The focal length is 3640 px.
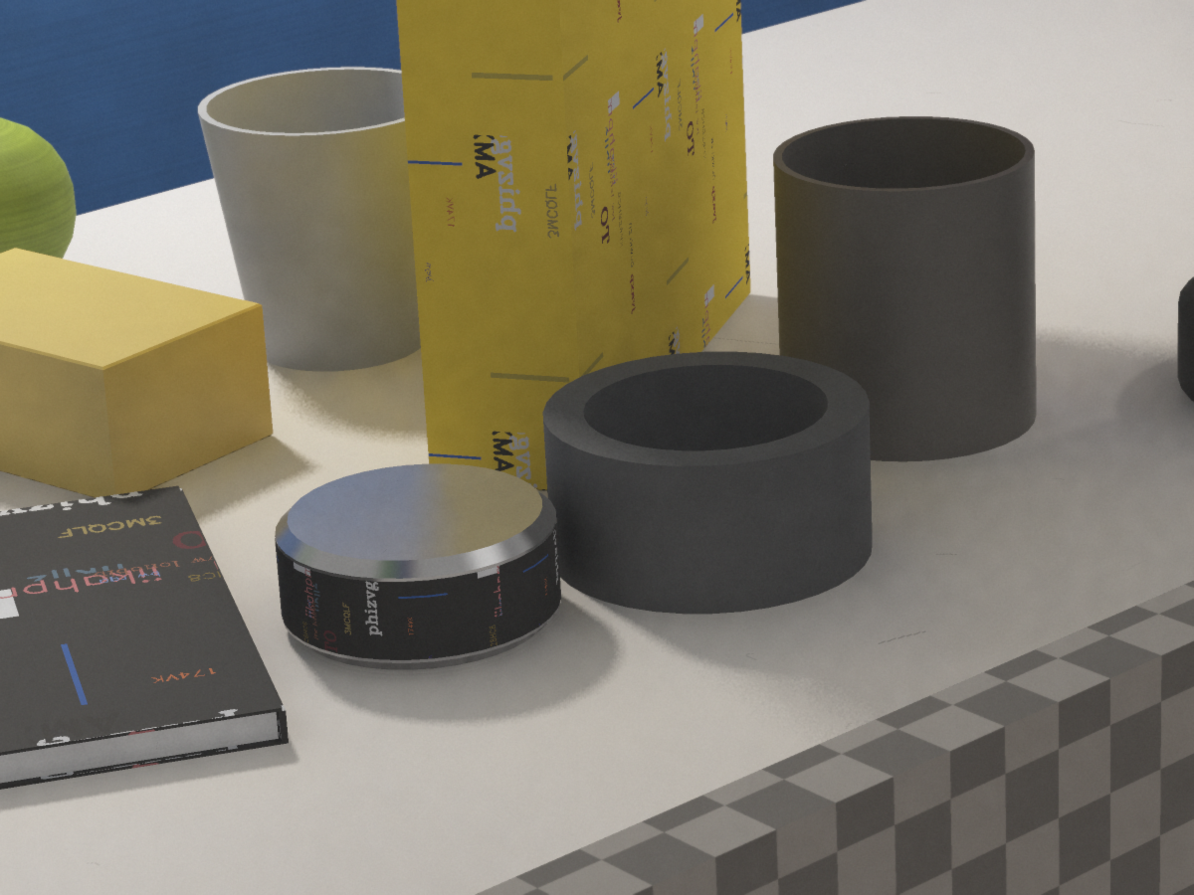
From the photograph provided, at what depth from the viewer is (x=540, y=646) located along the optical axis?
42.67 inches

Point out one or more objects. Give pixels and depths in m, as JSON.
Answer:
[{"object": "box", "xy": [122, 376], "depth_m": 1.198}, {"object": "can", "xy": [418, 566], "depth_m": 1.060}]

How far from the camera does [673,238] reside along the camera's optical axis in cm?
127.4

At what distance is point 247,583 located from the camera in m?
1.140

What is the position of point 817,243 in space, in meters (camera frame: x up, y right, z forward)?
(0.067, 0.072, 1.195)

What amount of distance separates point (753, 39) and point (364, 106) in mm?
411

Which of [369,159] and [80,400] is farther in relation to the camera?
[369,159]

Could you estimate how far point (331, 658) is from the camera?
1.081 m

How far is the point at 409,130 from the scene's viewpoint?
45.98 inches

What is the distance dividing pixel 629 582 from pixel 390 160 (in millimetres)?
247

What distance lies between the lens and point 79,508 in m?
1.176

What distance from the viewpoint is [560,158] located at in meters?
1.155

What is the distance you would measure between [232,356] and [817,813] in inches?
23.71

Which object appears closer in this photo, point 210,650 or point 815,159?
point 210,650

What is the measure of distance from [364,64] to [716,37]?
1.936ft

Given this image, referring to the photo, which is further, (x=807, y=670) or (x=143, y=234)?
(x=143, y=234)

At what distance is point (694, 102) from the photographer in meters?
1.288

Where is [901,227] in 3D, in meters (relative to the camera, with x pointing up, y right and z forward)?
(0.071, 0.099, 1.180)
